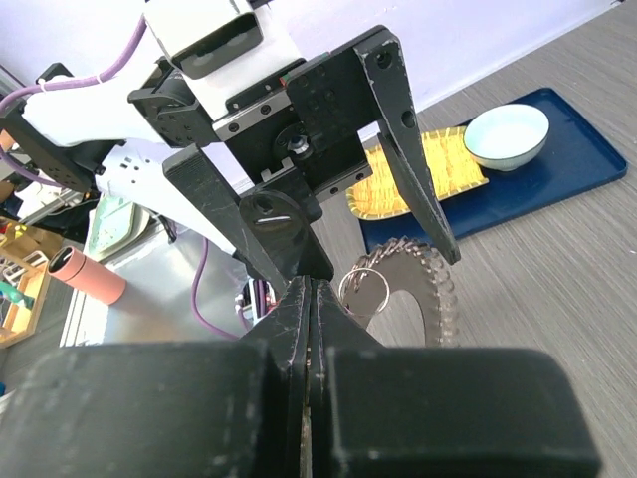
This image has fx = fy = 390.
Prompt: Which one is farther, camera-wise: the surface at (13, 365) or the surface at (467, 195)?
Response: surface at (13, 365)

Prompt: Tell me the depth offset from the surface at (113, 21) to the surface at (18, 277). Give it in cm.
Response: 218.1

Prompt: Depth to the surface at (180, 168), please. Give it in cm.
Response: 19.5

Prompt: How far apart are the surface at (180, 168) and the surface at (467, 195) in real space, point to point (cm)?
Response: 48.1

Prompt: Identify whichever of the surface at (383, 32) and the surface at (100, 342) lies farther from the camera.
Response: surface at (100, 342)

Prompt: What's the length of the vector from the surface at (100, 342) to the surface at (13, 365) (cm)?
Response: 221.6

